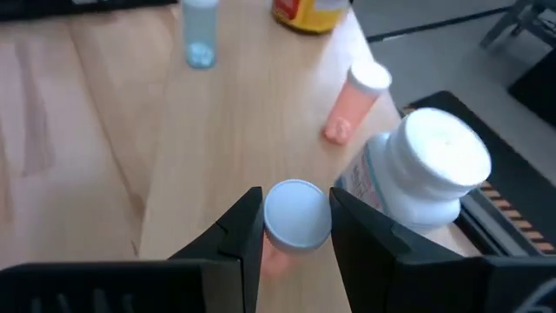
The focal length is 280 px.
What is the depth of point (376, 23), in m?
2.413
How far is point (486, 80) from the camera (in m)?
2.119
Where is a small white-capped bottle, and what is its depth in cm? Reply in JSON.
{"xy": [295, 213], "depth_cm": 10.1}
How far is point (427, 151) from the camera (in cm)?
13.3
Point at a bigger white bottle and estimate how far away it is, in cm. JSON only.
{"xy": [426, 175], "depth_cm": 12.9}
